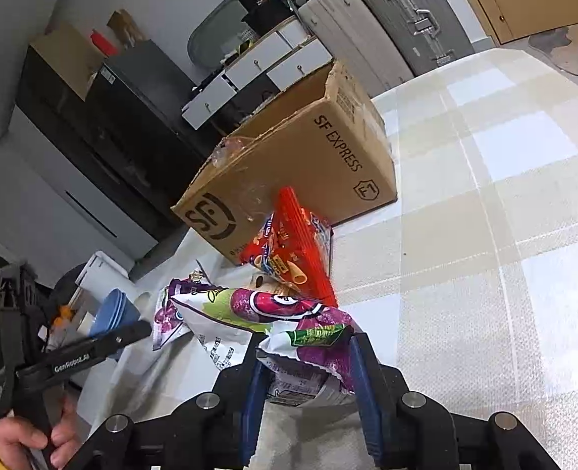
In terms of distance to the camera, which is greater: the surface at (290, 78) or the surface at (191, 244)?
surface at (290, 78)
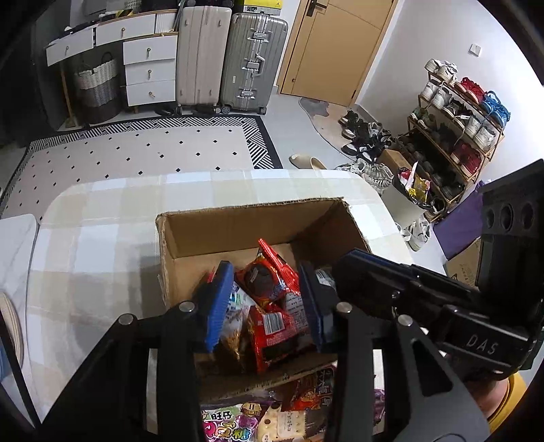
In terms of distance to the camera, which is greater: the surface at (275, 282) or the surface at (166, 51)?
surface at (166, 51)
